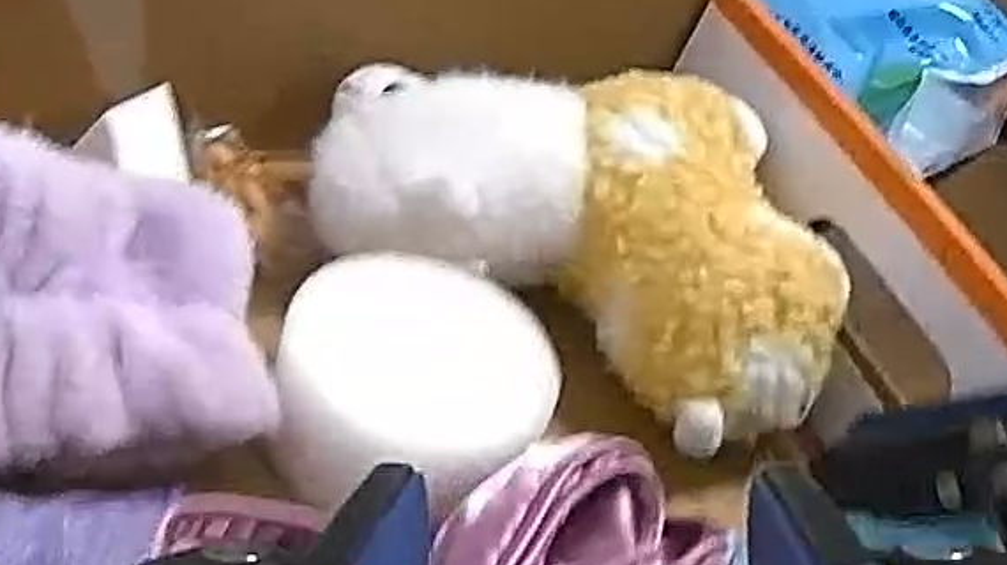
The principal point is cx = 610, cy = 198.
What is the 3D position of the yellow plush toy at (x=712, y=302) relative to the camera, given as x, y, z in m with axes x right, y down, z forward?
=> (0.027, 0.030, 0.303)
